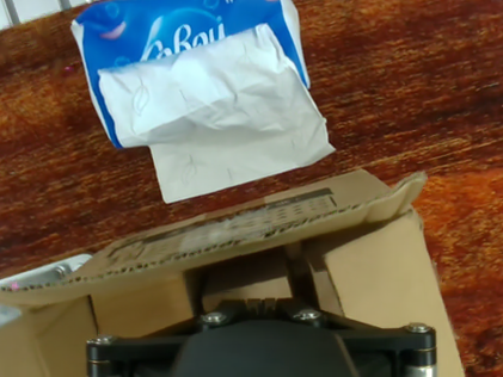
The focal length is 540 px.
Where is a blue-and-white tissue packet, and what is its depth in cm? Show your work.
Position in the image: (190, 44)
Edges: (98, 113), (302, 57)
Size in the image = sqrt((302 - 98)^2 + (113 - 57)^2) = 212 px
True size ≈ 14.4 cm
Depth = focal length * true size / size in the image = 540 * 14.4 / 212 = 36.7 cm
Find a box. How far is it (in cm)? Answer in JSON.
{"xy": [351, 221], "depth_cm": 25.4}
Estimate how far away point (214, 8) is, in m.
0.354
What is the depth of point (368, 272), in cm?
26.3
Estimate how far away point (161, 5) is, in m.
0.362
